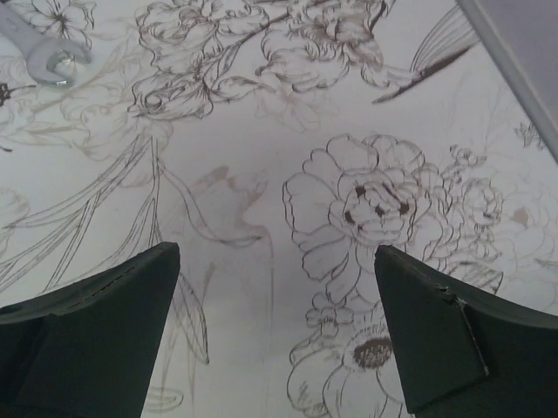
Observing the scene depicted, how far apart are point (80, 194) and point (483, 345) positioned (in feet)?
0.672

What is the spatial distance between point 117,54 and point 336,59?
15.0 centimetres

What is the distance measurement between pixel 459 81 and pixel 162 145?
21.3 cm

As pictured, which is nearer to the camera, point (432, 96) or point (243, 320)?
point (243, 320)

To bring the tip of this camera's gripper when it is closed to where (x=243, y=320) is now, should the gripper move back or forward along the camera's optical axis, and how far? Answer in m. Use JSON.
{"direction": "forward", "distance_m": 0.034}

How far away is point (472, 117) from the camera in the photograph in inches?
9.34

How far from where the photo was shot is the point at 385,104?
0.234 meters

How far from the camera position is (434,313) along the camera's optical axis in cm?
9.4

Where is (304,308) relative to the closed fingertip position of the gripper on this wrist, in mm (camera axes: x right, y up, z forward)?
(18, -36, 39)

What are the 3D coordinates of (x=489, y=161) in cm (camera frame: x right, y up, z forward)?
(13.9, 3.3, 22.8)

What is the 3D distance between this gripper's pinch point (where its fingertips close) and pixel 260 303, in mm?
50

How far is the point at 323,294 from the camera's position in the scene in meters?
0.191

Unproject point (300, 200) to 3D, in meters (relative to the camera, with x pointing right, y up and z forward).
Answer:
(0.011, 0.006, 0.207)

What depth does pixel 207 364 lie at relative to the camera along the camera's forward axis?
17.5cm

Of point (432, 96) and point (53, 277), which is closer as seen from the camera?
point (53, 277)

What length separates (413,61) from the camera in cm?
24.8

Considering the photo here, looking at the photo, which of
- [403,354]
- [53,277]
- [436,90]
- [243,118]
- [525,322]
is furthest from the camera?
[436,90]

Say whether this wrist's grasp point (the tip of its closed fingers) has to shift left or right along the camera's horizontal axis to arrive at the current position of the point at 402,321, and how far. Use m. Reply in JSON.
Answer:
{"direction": "right", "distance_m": 0.047}

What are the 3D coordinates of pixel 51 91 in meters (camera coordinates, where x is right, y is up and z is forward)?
(-0.146, 0.076, 0.214)

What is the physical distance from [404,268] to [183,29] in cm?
22.1

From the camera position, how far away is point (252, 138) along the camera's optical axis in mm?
217

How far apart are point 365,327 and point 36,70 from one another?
0.838ft

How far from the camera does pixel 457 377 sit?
0.082 metres

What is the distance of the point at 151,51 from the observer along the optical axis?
230 mm

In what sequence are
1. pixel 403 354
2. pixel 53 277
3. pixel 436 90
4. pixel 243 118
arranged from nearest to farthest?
pixel 403 354, pixel 53 277, pixel 243 118, pixel 436 90

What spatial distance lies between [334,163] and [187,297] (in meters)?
0.118

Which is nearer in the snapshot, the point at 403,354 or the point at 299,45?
the point at 403,354
